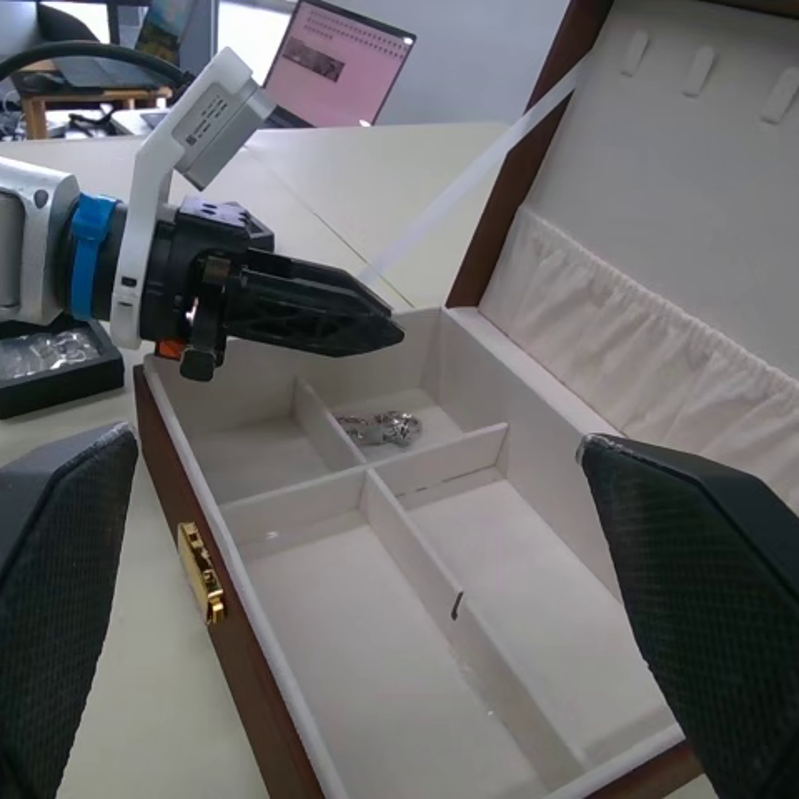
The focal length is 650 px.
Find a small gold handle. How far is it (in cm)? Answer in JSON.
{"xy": [197, 558], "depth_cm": 22.1}
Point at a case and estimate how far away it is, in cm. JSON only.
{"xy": [415, 611], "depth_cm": 26.2}
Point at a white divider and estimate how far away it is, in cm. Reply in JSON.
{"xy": [340, 453], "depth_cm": 31.1}
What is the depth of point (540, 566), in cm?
28.4
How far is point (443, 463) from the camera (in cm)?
31.2
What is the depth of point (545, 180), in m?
0.327
